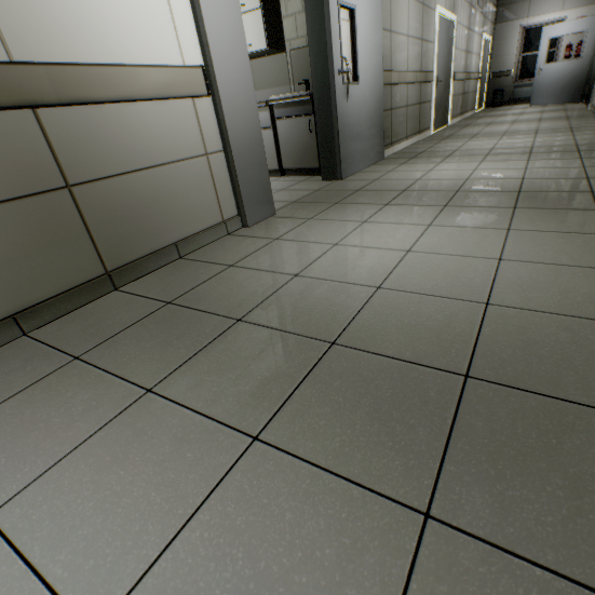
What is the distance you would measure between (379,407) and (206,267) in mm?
1596

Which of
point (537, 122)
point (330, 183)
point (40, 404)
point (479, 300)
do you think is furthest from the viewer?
point (537, 122)

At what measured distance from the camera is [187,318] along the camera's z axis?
173cm

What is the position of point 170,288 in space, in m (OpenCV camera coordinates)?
(-0.74, -0.05, 2.07)

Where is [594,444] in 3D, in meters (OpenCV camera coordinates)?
(0.76, 0.38, 0.84)

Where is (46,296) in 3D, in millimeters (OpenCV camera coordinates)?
(-1305, -2, 1885)

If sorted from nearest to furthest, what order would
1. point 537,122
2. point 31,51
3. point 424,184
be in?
point 31,51, point 424,184, point 537,122

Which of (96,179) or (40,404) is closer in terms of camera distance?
(40,404)

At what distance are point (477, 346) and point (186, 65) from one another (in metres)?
2.47

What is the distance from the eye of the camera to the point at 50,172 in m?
1.82

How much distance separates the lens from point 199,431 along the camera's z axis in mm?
1084

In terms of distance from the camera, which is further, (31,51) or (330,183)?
(330,183)

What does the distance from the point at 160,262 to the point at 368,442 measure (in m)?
1.93

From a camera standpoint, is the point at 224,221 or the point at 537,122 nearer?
the point at 224,221

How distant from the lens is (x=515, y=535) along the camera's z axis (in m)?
0.70

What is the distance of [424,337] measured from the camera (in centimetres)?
133

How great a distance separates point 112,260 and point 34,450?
1.27 meters

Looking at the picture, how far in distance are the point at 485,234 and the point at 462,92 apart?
975 cm

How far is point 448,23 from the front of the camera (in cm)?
726

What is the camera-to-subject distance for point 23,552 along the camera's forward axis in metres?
0.84

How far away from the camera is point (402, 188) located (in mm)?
3503

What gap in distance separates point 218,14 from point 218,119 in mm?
632

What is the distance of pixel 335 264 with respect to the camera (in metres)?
2.06
